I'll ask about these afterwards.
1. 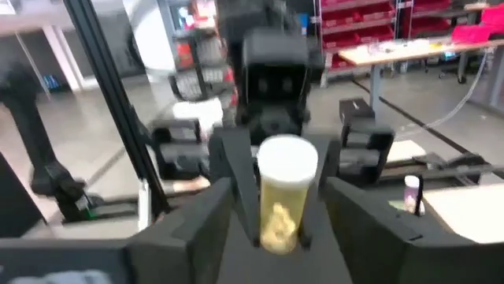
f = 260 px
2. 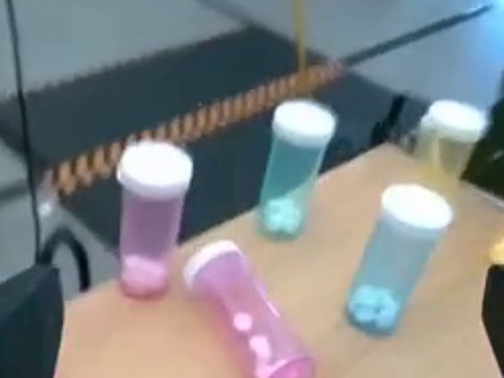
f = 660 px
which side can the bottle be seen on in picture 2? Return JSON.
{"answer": "right"}
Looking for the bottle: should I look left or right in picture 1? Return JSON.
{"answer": "right"}
